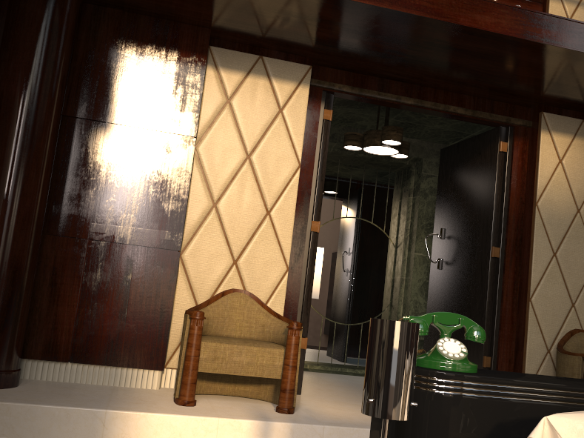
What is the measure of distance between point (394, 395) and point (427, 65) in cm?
285

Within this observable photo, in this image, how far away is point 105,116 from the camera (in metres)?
3.40

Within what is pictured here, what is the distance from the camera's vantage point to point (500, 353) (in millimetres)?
3983

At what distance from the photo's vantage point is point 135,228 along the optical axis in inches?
133

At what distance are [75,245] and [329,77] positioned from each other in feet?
5.75

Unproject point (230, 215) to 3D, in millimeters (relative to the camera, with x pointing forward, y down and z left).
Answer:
(3578, -20, 334)

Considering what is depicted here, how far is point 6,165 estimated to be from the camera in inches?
115

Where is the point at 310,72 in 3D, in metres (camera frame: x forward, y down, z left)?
(3.77, -0.84, -0.11)

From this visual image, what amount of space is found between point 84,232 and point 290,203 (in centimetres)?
110

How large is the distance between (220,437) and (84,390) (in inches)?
29.2

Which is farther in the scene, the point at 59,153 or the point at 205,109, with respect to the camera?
the point at 205,109

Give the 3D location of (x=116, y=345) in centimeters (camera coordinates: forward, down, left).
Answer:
(330, 63, 88)

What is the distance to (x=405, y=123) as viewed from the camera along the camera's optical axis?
519 cm

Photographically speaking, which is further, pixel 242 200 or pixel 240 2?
pixel 242 200

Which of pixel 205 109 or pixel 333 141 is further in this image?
pixel 333 141

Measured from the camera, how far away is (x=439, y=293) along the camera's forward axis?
4625mm

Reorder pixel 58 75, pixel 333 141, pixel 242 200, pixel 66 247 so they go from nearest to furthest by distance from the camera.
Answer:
pixel 58 75, pixel 66 247, pixel 242 200, pixel 333 141

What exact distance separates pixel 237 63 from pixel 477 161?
178cm

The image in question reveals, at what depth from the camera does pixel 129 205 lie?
3.38 meters

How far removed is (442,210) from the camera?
4.76 metres

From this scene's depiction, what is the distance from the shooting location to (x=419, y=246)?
5.51m

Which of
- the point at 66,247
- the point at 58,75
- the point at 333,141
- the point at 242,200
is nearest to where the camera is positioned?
the point at 58,75

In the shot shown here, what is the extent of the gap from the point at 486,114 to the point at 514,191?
1.69 feet
